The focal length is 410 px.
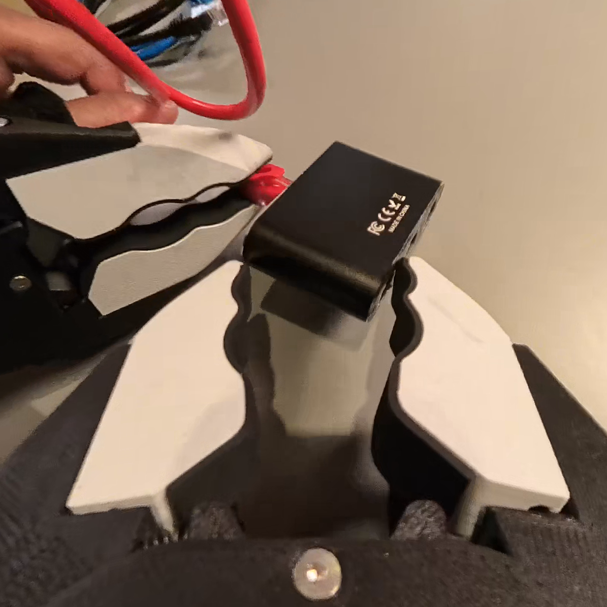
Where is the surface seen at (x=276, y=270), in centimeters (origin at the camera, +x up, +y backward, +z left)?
(1.2, -14.4, 0.9)

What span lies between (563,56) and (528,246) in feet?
0.427

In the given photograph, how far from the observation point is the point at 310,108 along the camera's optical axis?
0.807ft

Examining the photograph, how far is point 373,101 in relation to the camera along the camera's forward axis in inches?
9.34

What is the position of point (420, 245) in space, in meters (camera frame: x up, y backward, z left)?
(0.029, -0.193, -0.058)

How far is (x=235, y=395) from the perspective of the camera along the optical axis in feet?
0.265

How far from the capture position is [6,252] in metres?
0.135

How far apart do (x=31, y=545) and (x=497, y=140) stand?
23.7 centimetres

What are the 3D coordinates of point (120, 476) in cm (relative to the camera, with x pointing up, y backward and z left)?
(-2.7, -6.8, 2.9)

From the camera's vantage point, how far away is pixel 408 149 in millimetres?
218

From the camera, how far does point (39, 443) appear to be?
2.90 inches

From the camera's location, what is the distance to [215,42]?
29.2 cm

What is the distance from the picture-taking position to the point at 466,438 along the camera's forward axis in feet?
0.229

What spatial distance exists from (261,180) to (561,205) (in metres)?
0.141

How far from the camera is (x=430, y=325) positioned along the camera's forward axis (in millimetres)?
96
